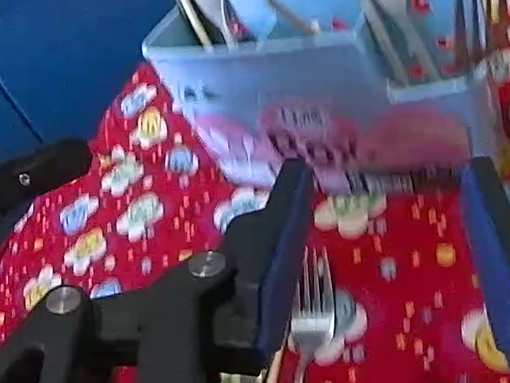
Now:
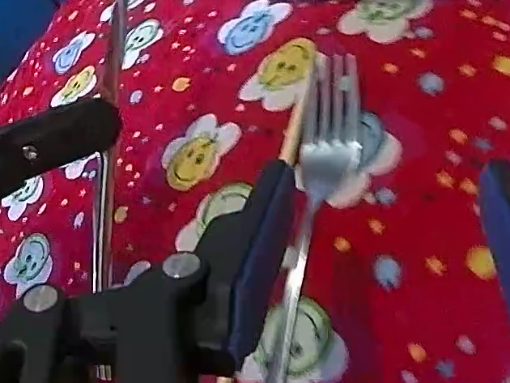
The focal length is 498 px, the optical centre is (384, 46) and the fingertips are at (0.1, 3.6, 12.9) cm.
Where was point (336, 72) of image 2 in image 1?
[314, 259]
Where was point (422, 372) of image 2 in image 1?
out of view
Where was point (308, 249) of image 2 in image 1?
out of view
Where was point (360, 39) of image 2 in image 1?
[332, 234]
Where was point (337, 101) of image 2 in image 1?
[316, 283]
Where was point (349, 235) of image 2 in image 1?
[332, 381]
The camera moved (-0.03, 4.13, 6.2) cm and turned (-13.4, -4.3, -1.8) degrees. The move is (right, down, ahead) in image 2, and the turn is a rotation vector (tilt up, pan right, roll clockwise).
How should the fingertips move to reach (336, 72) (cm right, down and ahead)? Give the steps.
Same point in image 1: (314, 259)
Lens distortion: too large to triangulate
Depth ≈ 20.7 cm
Right of the camera = (x − centre x) × depth ÷ focal length = (336 − 384) × 20.7 ÷ 498 = -2.0 cm
Down from the camera = (y − centre y) × depth ÷ focal length = (72 − 46) × 20.7 ÷ 498 = 1.1 cm
From the fingertips = (right, down, depth) − fingertips = (-2.0, 1.1, 20.7) − (0.1, 3.6, 12.9) = (-2.1, -2.5, 7.8) cm
Between the fingers? no
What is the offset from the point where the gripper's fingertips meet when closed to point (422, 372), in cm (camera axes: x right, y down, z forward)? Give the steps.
Same point in image 1: out of view, so can't triangulate
Depth ≈ 11.8 cm
Right of the camera ≈ 1.1 cm
Down from the camera ≈ 9.2 cm
From the fingertips = (right, down, depth) − fingertips = (1.1, 9.2, 11.8) − (0.1, 3.6, 12.9) = (1.0, 5.6, -1.1) cm
Between the fingers? no
